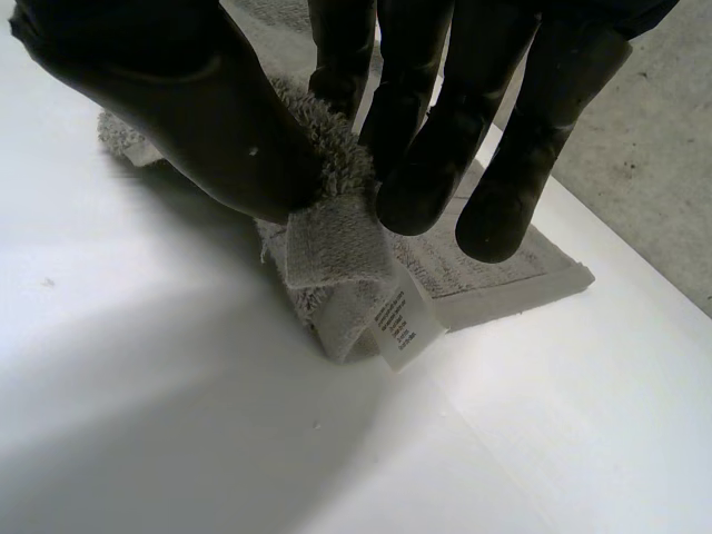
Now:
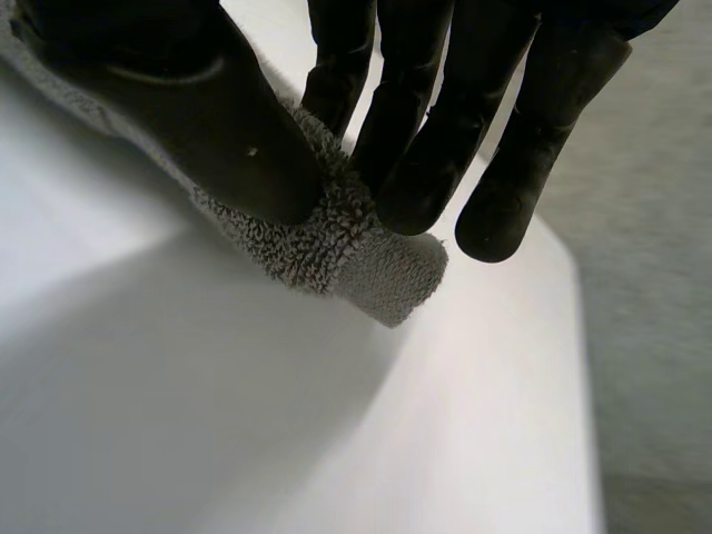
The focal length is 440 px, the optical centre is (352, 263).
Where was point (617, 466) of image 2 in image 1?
out of view
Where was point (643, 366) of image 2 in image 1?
out of view
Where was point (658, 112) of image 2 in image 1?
out of view
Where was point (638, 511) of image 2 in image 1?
out of view
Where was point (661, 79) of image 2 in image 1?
out of view
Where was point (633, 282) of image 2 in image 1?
out of view
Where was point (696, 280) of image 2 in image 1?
out of view
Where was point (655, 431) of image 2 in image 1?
out of view
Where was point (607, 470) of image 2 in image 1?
out of view
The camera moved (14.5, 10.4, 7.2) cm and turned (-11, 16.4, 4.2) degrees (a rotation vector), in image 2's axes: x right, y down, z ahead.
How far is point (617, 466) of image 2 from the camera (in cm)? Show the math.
In image 1: out of view, so can't triangulate
Depth by eye ≈ 69.5 cm
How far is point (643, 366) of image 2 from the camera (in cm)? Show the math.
In image 1: out of view, so can't triangulate
Depth by eye ≈ 61.5 cm
